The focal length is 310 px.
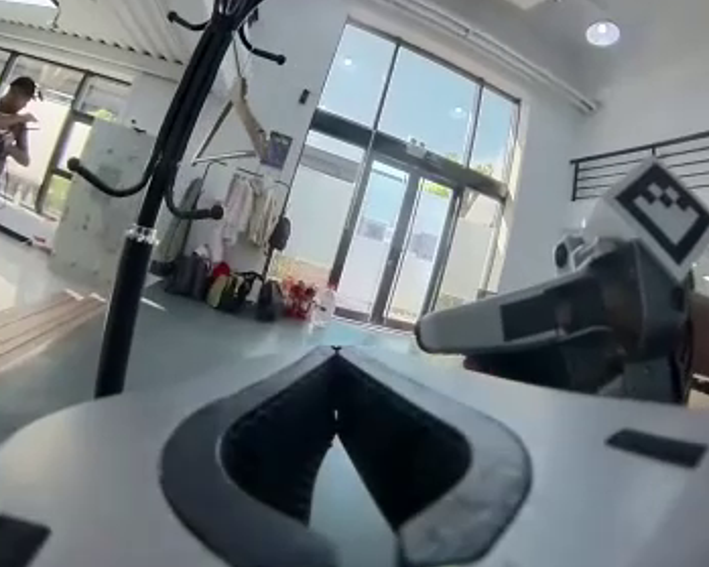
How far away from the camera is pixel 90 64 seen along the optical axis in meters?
2.595

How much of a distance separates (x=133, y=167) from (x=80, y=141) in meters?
1.441

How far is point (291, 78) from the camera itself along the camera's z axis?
3.236 metres

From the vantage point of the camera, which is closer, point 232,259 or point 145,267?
point 145,267

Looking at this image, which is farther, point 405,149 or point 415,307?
point 415,307

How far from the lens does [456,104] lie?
416.9 cm

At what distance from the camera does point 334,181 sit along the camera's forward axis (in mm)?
3799

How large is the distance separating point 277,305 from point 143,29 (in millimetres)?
3510

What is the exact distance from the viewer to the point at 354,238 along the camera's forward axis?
4.094 m

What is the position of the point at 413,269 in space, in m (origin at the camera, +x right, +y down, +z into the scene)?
(0.846, -0.188, 4.444)

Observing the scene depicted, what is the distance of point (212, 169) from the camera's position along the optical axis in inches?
124.69

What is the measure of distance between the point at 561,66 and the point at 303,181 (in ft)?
15.749

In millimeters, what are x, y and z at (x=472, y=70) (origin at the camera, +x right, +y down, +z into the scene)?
(2031, -3345, 4036)

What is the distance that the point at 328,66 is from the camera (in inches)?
130.60

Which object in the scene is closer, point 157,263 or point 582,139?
point 157,263

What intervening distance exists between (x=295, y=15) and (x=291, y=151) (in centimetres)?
202.0

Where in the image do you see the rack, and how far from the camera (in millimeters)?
(165, 181), 400 millimeters

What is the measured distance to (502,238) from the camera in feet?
14.958
